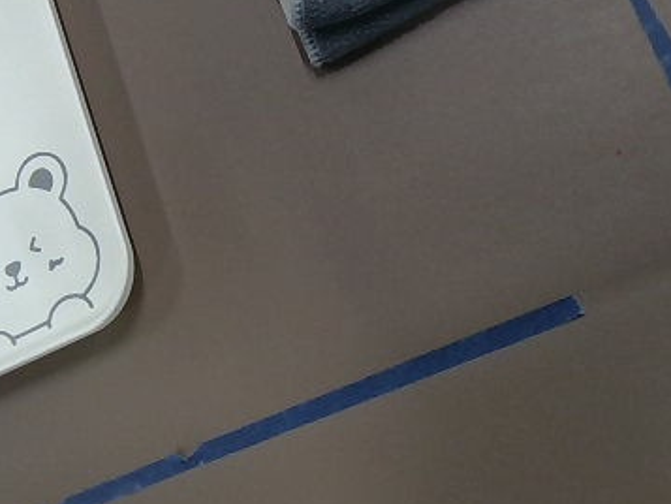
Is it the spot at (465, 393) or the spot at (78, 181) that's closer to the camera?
the spot at (465, 393)
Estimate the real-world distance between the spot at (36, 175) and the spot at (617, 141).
around 11.3 in
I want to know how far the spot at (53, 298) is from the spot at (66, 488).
around 3.8 in
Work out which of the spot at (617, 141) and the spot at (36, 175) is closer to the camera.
the spot at (617, 141)
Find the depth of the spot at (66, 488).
around 16.8 in
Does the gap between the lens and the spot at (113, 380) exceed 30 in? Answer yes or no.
no
